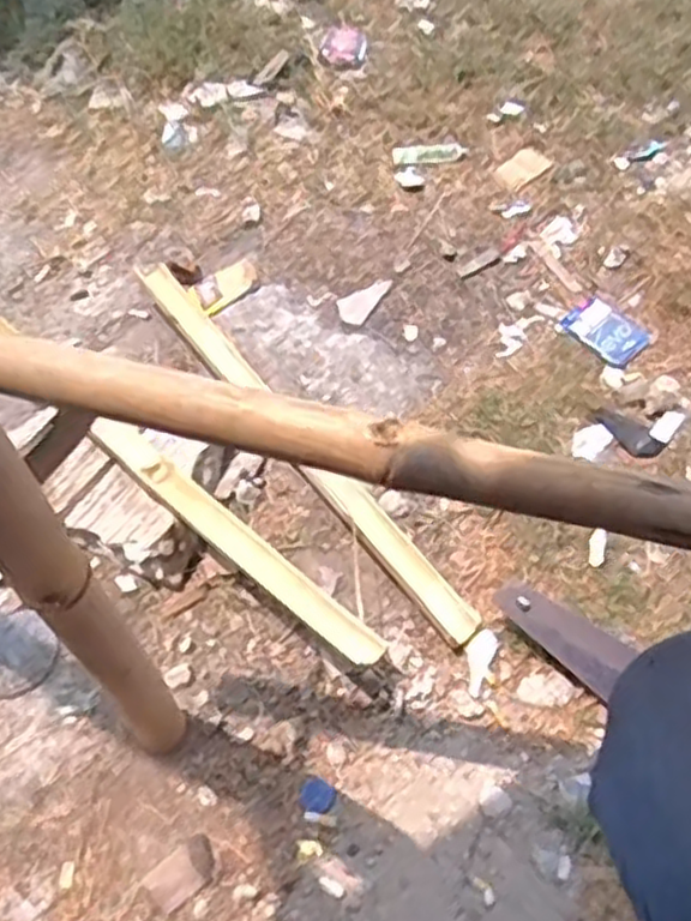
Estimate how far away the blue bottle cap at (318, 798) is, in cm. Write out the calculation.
Edge pixels: (318, 777), (318, 814)
Actual span ≈ 3.7 cm
Span in the image = 814 - 777 = 37 px
Focal length ≈ 860 px
Distance = focal length * actual span / span in the image = 860 * 3.7 / 37 = 86.0 cm
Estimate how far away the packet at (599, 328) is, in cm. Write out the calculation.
Edge pixels: (574, 308), (637, 355)
Actual span ≈ 10.8 cm
Span in the image = sqrt((637 - 574)^2 + (355 - 308)^2) = 79 px
Distance = focal length * actual span / span in the image = 860 * 10.8 / 79 = 117.6 cm
